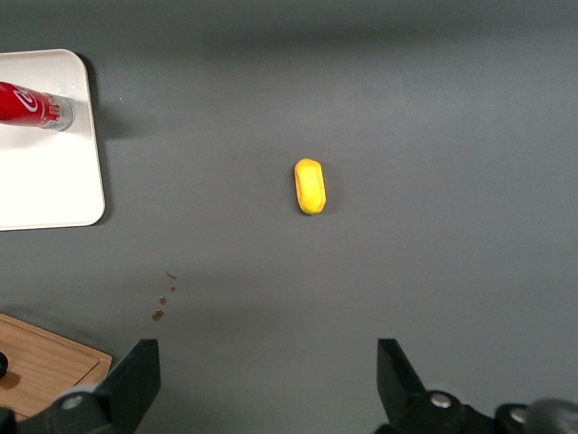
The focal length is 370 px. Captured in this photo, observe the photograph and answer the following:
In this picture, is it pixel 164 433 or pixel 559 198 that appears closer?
pixel 559 198

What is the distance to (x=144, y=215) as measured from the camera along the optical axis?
588mm

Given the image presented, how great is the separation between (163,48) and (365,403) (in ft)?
2.175

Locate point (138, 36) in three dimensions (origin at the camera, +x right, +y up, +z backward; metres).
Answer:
(-0.225, 0.270, -0.548)

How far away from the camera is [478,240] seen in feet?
1.938

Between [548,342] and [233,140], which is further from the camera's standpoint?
[548,342]

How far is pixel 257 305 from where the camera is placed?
60.9cm

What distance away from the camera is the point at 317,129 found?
1.859 ft

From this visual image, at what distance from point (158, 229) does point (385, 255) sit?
366mm

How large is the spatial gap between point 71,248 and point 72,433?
1.970ft

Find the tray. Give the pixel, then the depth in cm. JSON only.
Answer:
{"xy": [34, 180], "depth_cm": 58.1}

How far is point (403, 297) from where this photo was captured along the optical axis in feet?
1.988

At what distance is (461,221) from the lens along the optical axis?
1.925 ft

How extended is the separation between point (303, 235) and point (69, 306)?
408 mm

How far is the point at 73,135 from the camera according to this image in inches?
22.43

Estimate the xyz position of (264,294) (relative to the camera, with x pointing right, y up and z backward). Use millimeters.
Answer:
(-39, -128, -606)

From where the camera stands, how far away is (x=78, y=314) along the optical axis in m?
0.614
